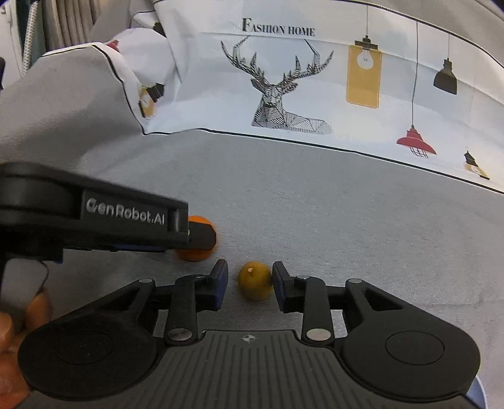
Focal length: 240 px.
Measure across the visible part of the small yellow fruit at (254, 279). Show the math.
Actual size: about 2.9 cm
Edge pixels: (253, 261), (256, 300)
Size in pixels = sqrt((256 - 253)^2 + (300 - 261)^2) = 39 px
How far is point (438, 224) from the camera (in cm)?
20.7
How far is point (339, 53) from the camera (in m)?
0.31
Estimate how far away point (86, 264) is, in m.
0.18
